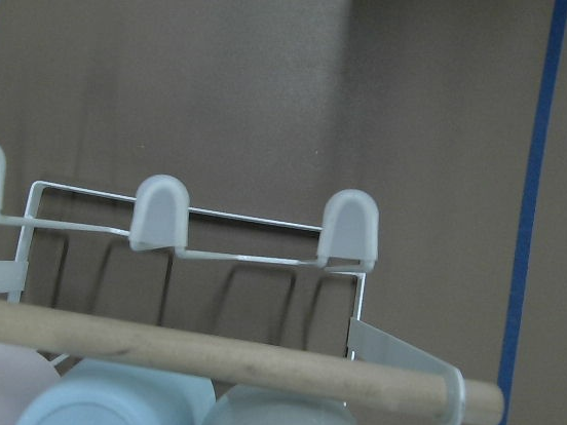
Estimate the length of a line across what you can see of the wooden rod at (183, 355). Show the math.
True span ≈ 1.2 cm
Opposite edges: (181, 371), (187, 333)
Span in pixels = √((187 − 181)² + (371 − 333)²) = 38 px
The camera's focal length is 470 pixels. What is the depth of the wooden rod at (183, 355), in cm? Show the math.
Distance from the camera = focal length × true span ÷ span in pixels = 470 × 1.2 ÷ 38 = 14.8 cm
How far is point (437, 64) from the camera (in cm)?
33.3
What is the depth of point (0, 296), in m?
0.32
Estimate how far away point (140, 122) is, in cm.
33.1
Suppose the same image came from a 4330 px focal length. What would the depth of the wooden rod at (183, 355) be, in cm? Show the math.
Distance from the camera = focal length × true span ÷ span in pixels = 4330 × 1.2 ÷ 38 = 136.7 cm
